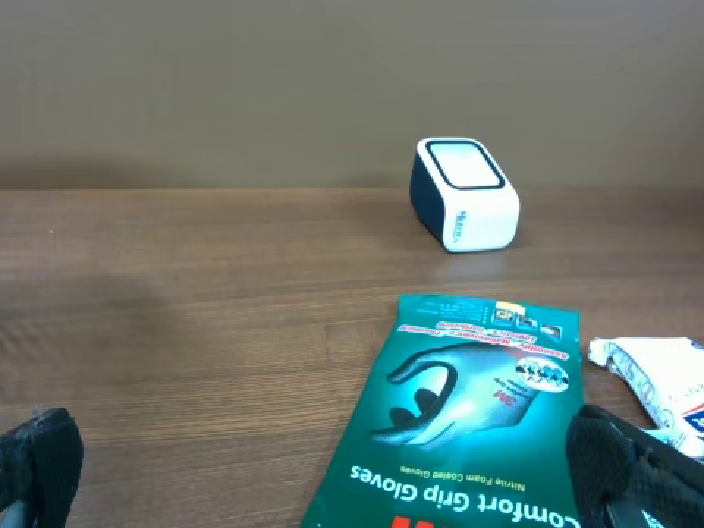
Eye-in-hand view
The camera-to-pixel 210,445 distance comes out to 28 cm.
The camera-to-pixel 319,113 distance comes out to 57 cm.
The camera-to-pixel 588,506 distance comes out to 9 cm.
